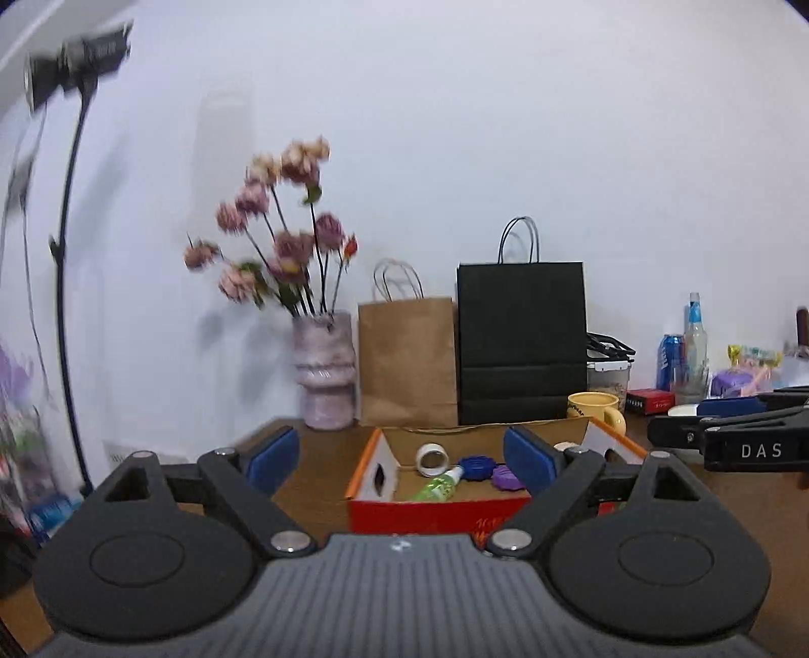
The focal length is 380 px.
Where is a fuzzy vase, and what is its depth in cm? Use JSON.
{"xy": [321, 341], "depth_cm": 73.6}
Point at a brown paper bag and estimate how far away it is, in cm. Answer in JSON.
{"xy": [408, 387], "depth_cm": 76.8}
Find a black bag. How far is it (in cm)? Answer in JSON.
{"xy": [521, 314], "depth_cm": 69.7}
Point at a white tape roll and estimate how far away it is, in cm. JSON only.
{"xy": [436, 460], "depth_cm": 52.6}
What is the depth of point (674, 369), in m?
0.700
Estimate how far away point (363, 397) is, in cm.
80.8
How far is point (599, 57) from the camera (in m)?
0.720
